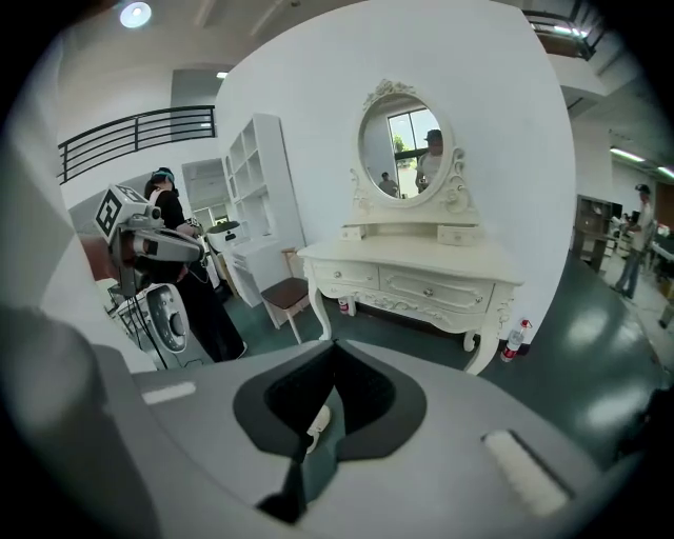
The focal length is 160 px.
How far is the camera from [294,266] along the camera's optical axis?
59.07 inches

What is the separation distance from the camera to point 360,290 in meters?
0.720

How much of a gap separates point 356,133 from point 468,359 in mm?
1621

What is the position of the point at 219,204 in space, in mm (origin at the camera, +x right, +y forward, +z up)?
(-2381, 2654, 1255)

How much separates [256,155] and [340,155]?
859 millimetres

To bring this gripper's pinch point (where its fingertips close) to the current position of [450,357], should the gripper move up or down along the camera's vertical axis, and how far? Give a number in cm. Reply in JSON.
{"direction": "down", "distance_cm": 56.6}

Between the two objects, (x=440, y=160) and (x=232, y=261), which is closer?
(x=440, y=160)

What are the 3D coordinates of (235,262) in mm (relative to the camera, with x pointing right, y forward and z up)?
(-1043, 1457, 44)

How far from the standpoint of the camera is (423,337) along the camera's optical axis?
108.4 centimetres

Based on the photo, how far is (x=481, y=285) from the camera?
37.9 cm

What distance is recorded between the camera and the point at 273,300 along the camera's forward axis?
1.160 m

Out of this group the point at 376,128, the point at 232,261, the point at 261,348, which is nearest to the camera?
the point at 376,128

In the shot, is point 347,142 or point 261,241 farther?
point 261,241

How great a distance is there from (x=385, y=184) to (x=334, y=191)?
413 millimetres

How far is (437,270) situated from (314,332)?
1190 mm

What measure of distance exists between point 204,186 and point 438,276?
12.554 feet

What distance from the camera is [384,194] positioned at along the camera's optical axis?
895 millimetres

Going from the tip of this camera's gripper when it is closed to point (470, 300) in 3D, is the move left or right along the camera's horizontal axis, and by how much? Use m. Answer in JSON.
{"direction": "right", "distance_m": 0.427}

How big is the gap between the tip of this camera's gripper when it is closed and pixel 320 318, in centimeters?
108.8

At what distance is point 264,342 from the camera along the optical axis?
1316mm

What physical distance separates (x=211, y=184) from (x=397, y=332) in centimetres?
382.9

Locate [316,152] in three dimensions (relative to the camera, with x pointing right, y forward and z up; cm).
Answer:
(-16.7, 107.8, 89.6)

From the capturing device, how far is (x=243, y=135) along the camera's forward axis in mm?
1146

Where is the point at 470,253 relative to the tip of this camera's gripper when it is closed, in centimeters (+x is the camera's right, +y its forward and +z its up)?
(51.3, 39.9, 10.6)

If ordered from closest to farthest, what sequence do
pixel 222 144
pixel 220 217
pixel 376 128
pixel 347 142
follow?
pixel 376 128, pixel 347 142, pixel 222 144, pixel 220 217

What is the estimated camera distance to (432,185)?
0.698 meters

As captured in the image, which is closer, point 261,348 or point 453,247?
point 453,247
